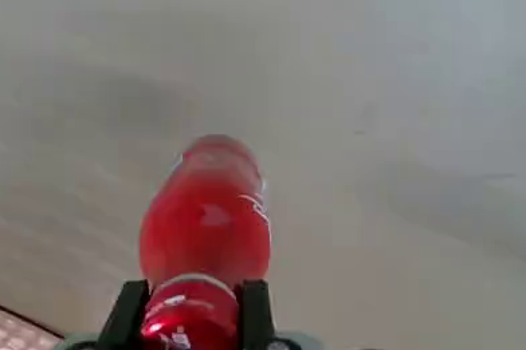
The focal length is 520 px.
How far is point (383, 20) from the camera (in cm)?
46.9
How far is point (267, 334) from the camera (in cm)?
11.6
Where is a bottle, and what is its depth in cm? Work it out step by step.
Pixel: (205, 225)
Endpoints: (143, 271), (265, 274)
Apparent size = sqrt((265 - 143)^2 + (274 - 271)^2) = 122 px
Real size: about 4.1 cm
Depth = focal length * real size / apparent size = 520 * 4.1 / 122 = 17.5 cm
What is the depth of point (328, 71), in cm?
48.6
